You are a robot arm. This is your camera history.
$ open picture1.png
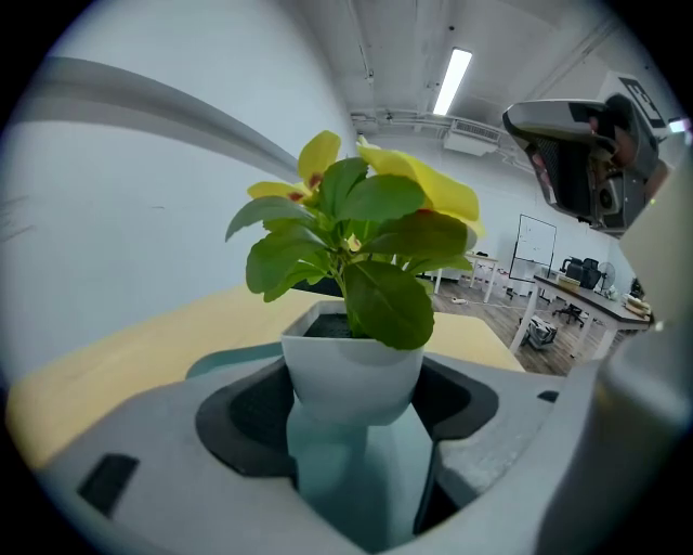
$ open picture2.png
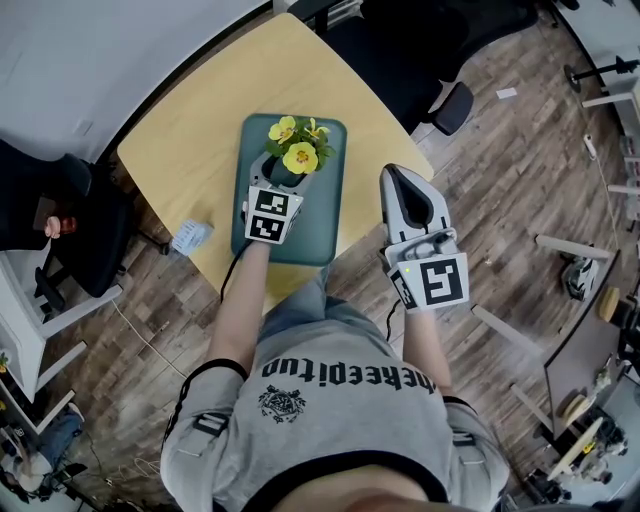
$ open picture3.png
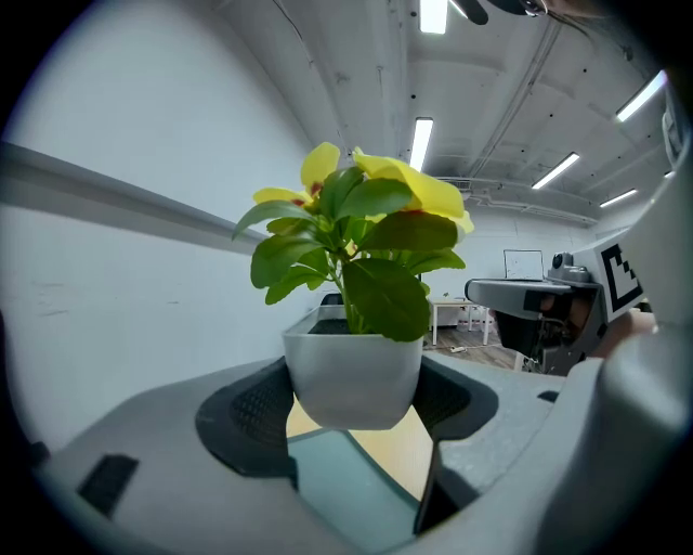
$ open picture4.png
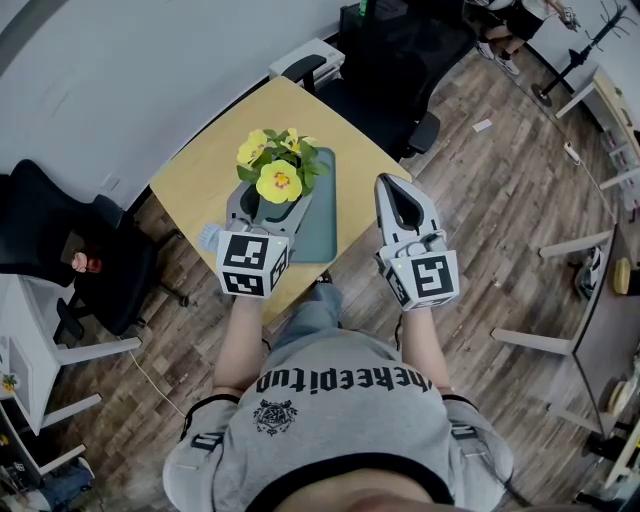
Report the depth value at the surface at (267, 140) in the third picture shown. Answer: Its depth is about 3.7 ft.
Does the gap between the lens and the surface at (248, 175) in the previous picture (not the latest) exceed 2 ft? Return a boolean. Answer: True
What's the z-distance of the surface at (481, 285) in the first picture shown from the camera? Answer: Estimated at 9.8 ft.
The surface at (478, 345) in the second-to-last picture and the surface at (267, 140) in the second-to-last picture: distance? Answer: Roughly 12.9 ft.
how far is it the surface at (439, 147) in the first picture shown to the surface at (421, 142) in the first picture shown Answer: About 1.3 ft apart.
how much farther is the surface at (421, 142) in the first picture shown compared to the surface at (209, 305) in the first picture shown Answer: by 8.1 ft
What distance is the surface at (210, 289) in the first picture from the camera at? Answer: Around 2.7 ft.
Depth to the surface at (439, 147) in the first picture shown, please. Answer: Roughly 8.9 ft from the viewpoint.
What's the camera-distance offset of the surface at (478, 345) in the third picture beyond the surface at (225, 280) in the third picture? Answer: by 4.0 ft
